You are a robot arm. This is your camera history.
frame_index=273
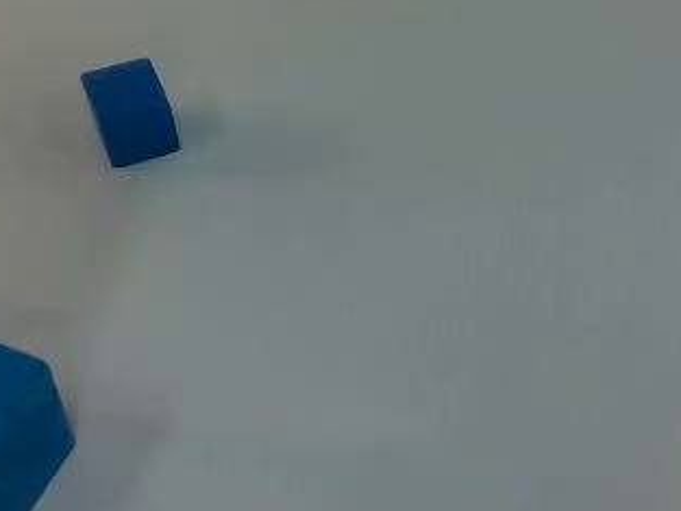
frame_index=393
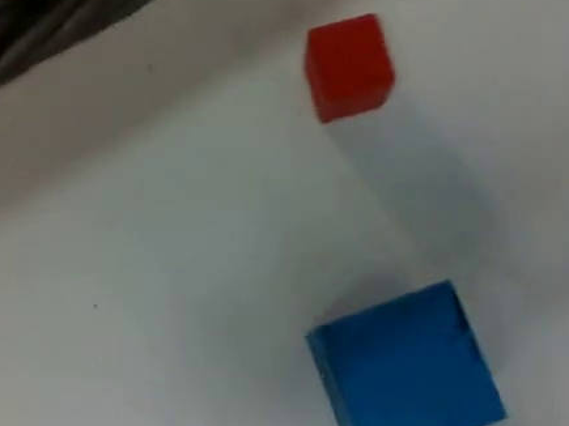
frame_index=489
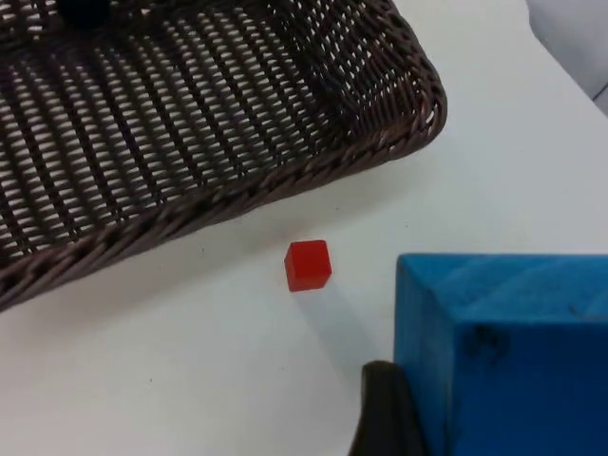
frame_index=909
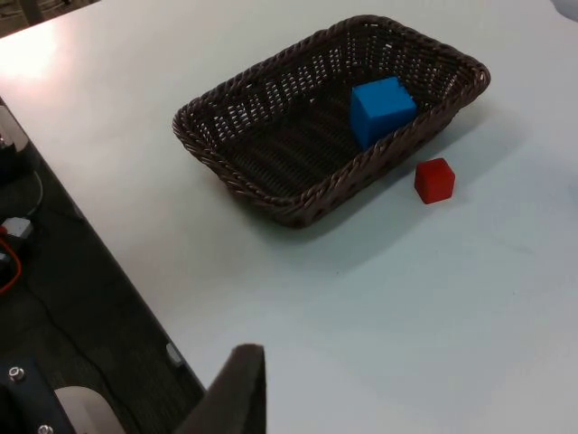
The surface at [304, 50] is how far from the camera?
61 cm
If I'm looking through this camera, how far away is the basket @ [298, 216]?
47 cm
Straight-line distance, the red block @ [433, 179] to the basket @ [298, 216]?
14 cm
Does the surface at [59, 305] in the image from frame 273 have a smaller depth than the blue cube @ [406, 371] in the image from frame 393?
no
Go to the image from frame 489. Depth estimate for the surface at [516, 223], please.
52 cm
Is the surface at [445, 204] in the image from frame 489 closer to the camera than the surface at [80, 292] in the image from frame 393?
no
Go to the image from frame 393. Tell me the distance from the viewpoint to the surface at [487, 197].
33 cm
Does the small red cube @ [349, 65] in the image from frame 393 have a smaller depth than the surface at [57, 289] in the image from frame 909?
yes
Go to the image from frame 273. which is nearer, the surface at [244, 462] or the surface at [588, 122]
the surface at [244, 462]
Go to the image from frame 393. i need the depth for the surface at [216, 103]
33 cm
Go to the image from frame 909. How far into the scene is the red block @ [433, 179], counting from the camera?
52 cm
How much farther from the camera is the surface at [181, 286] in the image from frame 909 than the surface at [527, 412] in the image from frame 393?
18 cm
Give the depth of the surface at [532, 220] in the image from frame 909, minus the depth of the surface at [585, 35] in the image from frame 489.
-10 cm
